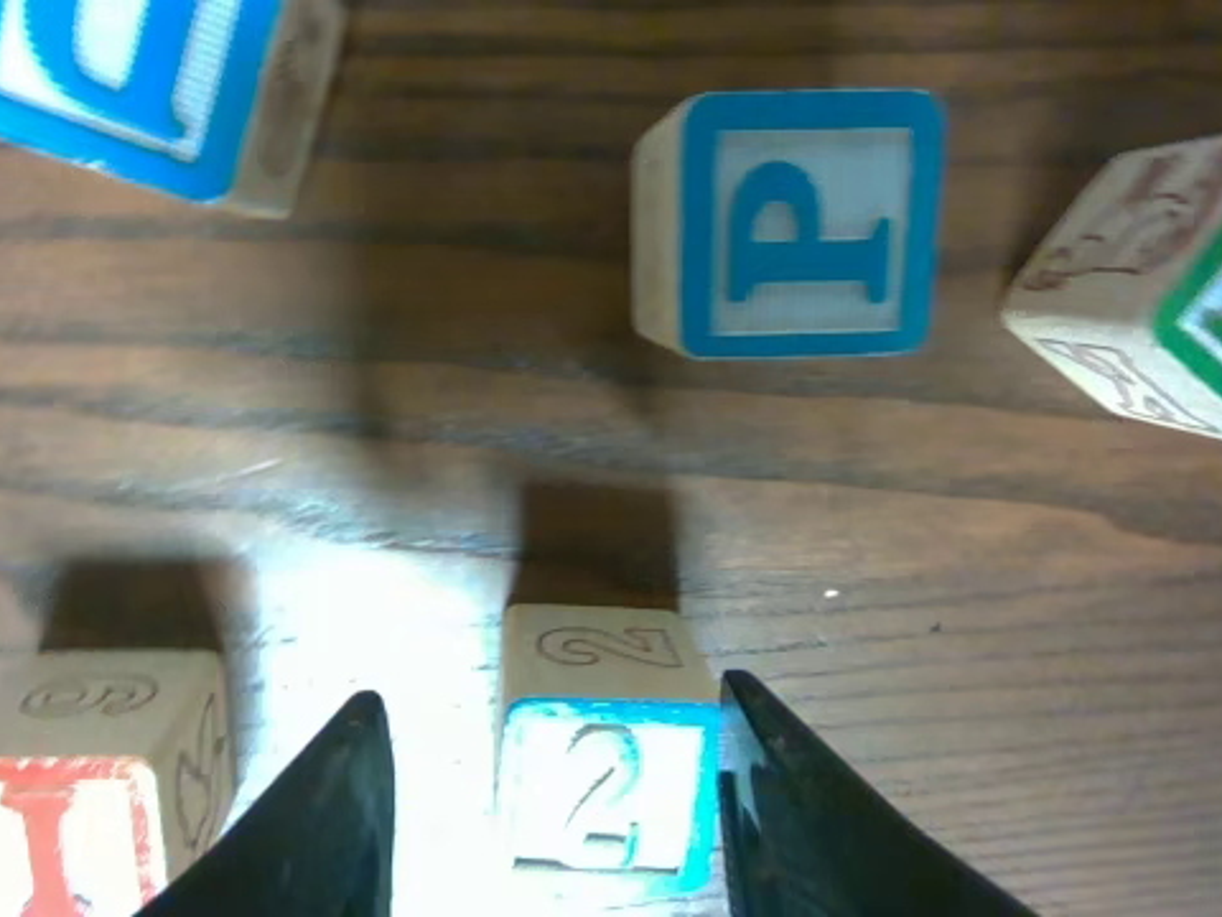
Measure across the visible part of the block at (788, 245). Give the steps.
Real span ≈ 2.9 cm
Endpoints: (786, 93), (791, 356)
Span in pixels = sqrt((791 - 786)^2 + (356 - 93)^2) = 263 px
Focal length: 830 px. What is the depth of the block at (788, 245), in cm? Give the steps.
Distance = focal length * real span / span in pixels = 830 * 2.9 / 263 = 9.2 cm
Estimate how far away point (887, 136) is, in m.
0.092
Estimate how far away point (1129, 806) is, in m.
0.150
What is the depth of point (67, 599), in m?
0.130
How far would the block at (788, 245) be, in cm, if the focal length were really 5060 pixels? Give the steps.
Distance = focal length * real span / span in pixels = 5060 * 2.9 / 263 = 55.8 cm
